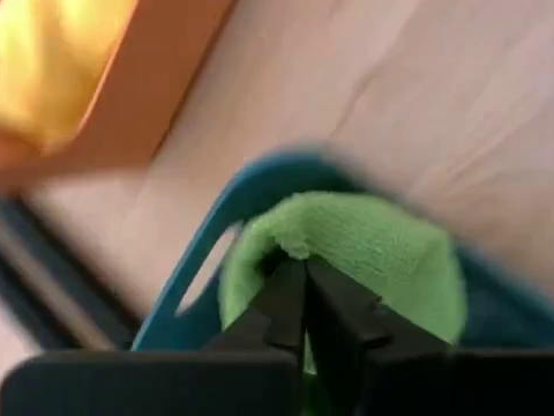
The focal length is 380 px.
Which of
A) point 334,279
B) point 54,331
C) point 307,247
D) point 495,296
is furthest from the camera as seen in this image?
point 54,331

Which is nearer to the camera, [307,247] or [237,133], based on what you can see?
[307,247]

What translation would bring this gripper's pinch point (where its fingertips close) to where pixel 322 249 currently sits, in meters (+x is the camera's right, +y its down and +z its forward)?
(0.007, -0.008, 0.002)

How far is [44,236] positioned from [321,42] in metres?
0.234

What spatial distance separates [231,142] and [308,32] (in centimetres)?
7.6

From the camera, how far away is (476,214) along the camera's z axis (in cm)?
18.4

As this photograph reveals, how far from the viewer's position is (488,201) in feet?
0.598

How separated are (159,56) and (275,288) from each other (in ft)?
0.504

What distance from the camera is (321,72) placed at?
0.208 meters

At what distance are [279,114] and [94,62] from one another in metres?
0.099

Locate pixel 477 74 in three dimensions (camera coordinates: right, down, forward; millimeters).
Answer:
(97, -65, 184)

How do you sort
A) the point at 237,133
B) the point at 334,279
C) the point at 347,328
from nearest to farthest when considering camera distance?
the point at 347,328
the point at 334,279
the point at 237,133

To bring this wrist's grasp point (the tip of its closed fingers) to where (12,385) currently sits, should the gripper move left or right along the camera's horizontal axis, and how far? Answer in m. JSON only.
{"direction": "left", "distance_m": 0.033}

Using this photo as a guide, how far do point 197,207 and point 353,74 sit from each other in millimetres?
119

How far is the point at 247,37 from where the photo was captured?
22.2cm

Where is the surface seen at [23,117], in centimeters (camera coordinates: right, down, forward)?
(-12.9, -4.6, 18.5)

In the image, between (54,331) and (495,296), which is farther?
(54,331)

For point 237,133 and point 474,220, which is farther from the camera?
point 237,133

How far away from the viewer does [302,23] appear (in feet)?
0.694

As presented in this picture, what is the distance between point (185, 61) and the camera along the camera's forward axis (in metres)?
0.211

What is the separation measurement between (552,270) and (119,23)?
0.743 ft

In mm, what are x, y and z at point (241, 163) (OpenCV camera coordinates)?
(-21, -26, 223)

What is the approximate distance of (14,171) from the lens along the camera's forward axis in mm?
161

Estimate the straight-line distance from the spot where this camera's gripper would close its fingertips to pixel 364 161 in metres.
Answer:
0.109

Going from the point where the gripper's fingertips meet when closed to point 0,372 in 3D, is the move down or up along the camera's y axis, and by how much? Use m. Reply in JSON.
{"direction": "down", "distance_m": 0.103}

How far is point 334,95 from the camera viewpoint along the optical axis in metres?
0.206

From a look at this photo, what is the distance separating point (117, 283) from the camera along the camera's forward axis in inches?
9.96
